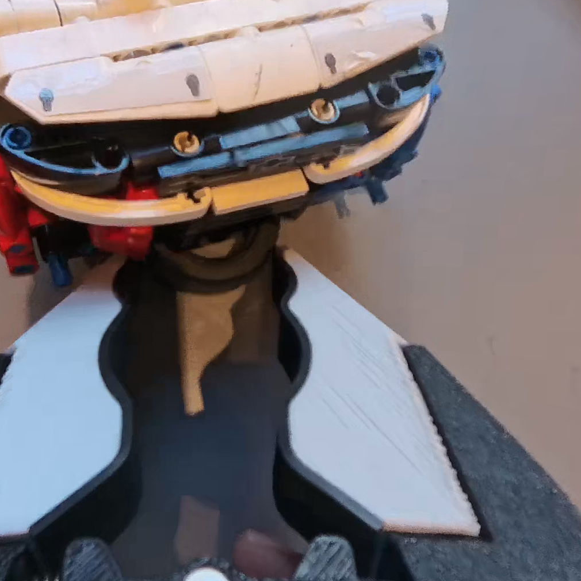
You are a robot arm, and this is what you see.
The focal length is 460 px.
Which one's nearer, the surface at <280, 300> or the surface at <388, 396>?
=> That's the surface at <388, 396>.
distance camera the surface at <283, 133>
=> 3.9 inches, roughly.
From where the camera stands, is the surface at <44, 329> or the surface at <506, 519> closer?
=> Going with the surface at <506, 519>.
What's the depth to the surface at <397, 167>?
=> I'd say 5.2 inches.
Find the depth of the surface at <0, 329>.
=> The camera is 5.2 inches from the surface at <0, 329>.
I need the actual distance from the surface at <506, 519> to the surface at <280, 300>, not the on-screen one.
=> approx 3.0 inches
